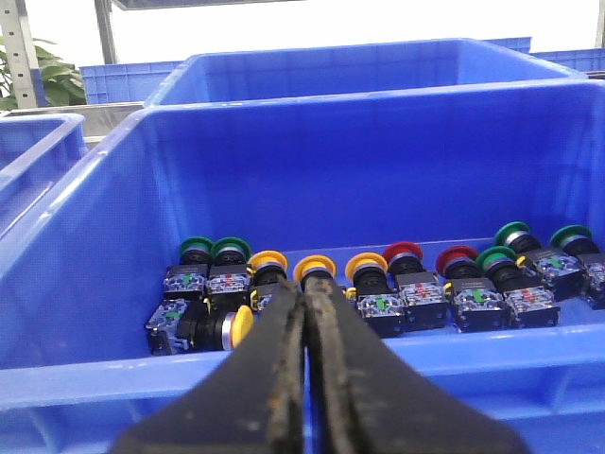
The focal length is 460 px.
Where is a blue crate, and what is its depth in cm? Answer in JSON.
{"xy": [213, 78], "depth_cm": 68.2}
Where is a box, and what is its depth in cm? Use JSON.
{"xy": [41, 147], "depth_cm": 33.9}
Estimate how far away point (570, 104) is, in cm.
42.6
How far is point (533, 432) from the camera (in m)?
0.193
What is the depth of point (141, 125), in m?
0.388
